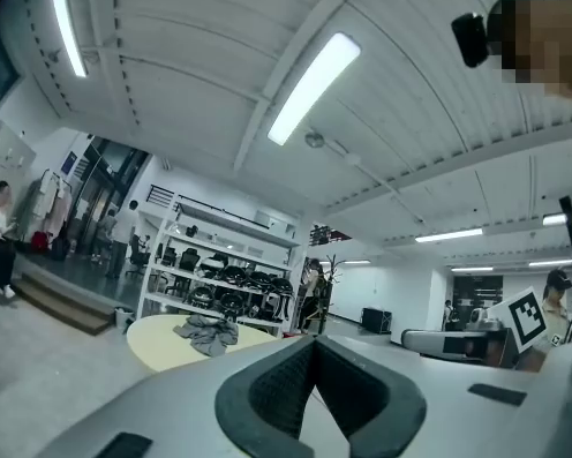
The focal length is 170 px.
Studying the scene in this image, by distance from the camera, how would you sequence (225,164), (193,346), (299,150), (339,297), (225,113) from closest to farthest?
1. (193,346)
2. (225,113)
3. (299,150)
4. (225,164)
5. (339,297)

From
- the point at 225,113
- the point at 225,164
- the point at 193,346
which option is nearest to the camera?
the point at 193,346

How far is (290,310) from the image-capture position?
2.347m

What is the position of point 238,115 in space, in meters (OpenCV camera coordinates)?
(-0.595, -1.363, 1.946)

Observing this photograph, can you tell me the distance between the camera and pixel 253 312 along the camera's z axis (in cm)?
220.6

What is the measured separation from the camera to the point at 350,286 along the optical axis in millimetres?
6114

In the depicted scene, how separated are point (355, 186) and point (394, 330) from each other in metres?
4.380

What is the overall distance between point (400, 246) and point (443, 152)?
2.831m

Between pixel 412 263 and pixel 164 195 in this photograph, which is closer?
pixel 412 263

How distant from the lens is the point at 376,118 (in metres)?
1.476

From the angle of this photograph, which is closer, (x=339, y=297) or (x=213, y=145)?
(x=213, y=145)

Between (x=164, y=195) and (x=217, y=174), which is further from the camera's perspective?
(x=164, y=195)

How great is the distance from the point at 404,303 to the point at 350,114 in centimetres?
497.0

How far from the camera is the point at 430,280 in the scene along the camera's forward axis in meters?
3.568

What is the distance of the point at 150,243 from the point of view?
23.585 feet

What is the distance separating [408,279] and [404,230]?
6.474 ft

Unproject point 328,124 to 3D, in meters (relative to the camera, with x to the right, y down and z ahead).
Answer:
(0.428, -1.164, 1.756)

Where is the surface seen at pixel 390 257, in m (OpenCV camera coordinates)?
(3.393, 0.882, 4.976)

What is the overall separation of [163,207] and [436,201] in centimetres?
916.9

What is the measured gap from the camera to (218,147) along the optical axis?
8.511 feet

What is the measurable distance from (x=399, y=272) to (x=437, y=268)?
116.3 cm

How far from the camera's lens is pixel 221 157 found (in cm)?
282.1

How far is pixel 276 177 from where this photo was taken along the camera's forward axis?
3010 mm
